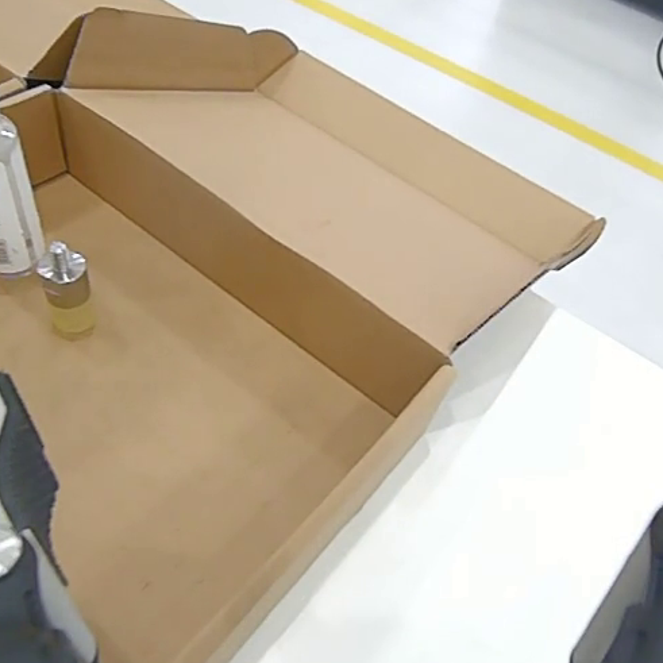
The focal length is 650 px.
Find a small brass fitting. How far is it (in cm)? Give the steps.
Pixel: (69, 299)
Edges: (58, 241), (74, 337)
Size in the image = √((74 − 58)² + (337 − 241)²) = 97 px
Actual size ≈ 5.8 cm
Depth = focal length × actual size ÷ size in the image = 650 × 5.8 ÷ 97 = 38.9 cm
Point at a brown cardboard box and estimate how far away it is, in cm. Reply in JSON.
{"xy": [288, 401], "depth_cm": 38.7}
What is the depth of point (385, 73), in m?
1.88
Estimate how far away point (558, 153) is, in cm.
179.4
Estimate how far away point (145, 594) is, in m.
0.31
